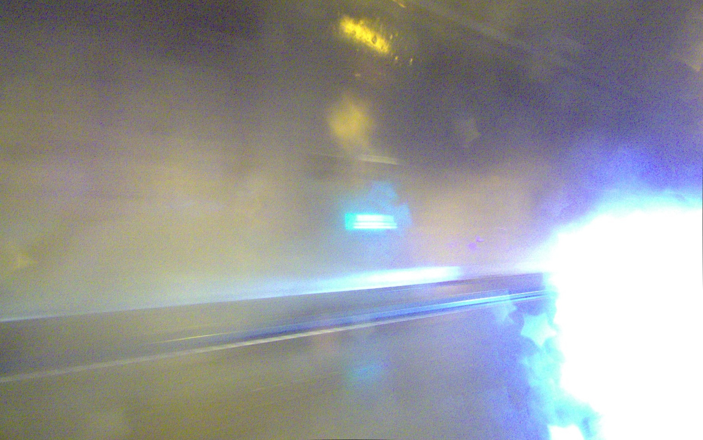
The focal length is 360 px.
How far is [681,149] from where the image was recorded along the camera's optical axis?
15.0 metres

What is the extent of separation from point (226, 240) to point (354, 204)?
259 cm

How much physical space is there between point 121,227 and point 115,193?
1.57 feet

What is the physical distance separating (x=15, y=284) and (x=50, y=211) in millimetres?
966

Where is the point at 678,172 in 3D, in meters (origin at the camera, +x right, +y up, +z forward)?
(14.15, 2.11, 15.73)

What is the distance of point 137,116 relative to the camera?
5310 millimetres

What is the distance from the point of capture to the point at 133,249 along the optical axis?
5.31m

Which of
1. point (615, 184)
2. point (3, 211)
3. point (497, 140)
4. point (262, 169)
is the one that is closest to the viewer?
point (3, 211)

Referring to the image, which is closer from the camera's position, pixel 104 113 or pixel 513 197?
pixel 104 113

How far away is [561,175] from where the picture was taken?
36.5 ft

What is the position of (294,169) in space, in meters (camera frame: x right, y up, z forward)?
(-1.09, 0.93, 6.62)

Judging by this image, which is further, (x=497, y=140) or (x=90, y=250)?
(x=497, y=140)

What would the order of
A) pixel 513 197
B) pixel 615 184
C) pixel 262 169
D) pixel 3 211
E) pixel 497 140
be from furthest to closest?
pixel 615 184
pixel 513 197
pixel 497 140
pixel 262 169
pixel 3 211

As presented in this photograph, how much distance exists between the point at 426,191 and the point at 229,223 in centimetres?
444

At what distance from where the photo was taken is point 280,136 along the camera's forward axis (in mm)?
6378

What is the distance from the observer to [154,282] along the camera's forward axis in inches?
211

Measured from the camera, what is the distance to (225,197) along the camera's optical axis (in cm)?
600

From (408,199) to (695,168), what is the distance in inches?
627

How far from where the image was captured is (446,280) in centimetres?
825

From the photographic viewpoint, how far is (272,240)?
21.0 feet

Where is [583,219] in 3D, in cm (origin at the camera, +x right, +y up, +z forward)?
(753, 11, 1186)

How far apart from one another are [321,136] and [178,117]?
2410 millimetres

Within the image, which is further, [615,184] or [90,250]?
[615,184]
